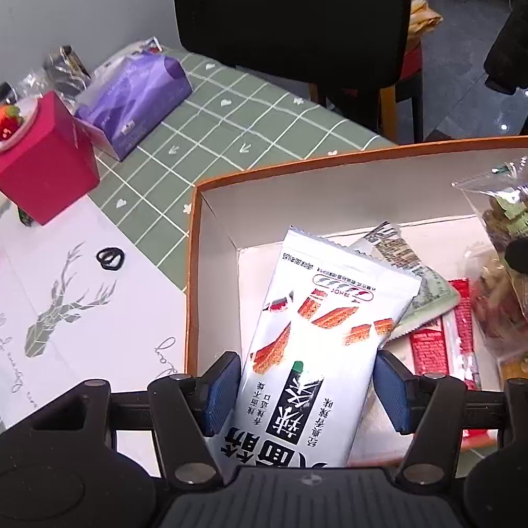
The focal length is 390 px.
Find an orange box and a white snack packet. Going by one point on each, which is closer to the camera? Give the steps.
Orange box: pixel (361, 157), depth ~ 27.9 cm
White snack packet: pixel (325, 316), depth ~ 14.9 cm
Compare the depths: 14.9 < 27.9
Answer: white snack packet
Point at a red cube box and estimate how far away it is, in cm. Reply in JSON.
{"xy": [43, 165], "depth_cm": 38.6}
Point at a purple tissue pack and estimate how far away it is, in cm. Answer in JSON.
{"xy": [137, 92], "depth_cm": 44.3}
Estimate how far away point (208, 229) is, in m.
0.304
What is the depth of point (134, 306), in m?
0.378
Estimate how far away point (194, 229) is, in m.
0.274
